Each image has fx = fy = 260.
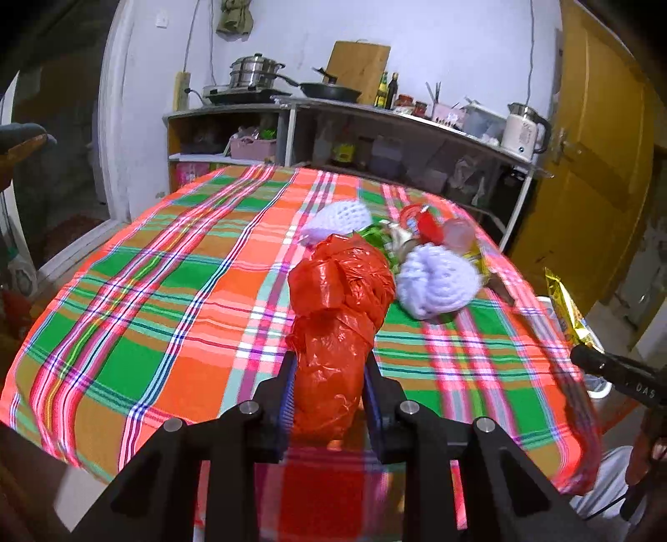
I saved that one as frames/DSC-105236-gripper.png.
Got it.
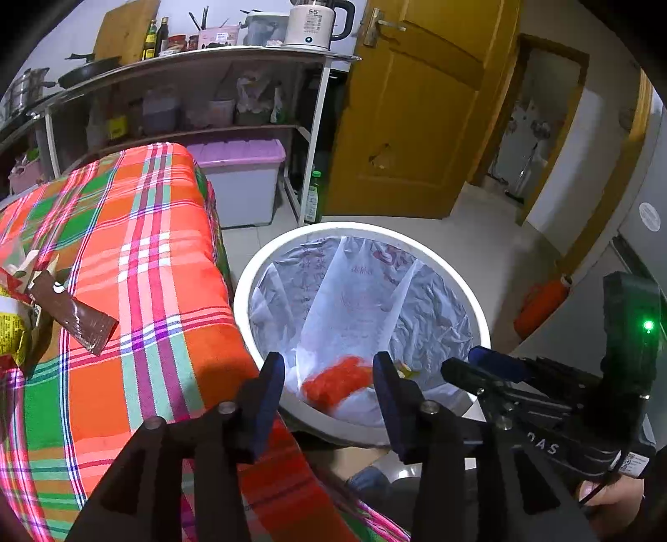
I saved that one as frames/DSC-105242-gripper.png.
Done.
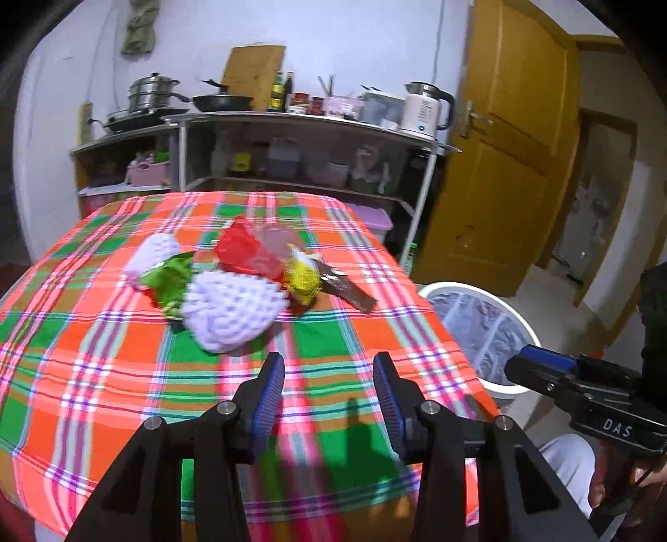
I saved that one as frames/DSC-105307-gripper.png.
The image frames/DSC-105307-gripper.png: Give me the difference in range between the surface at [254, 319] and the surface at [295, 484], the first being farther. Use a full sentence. How much farther the surface at [254, 319] is than the surface at [295, 484] from the camera: 5.9 centimetres.
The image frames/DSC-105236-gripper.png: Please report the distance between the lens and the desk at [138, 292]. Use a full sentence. The desk at [138, 292] sits 18.1 centimetres from the camera.
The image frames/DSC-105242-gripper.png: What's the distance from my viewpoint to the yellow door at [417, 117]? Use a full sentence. The picture puts the yellow door at [417, 117] at a depth of 88.8 centimetres.
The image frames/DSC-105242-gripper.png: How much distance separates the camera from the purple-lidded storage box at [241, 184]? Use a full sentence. The depth of the purple-lidded storage box at [241, 184] is 84.5 centimetres.
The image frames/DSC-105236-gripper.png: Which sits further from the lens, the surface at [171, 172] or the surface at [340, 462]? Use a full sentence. When the surface at [340, 462] and the surface at [171, 172] are compared by camera distance, the farther is the surface at [171, 172].
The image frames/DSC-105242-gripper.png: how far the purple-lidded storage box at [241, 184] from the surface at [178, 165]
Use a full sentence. The segment joining the purple-lidded storage box at [241, 184] and the surface at [178, 165] has a length of 64.2 centimetres.
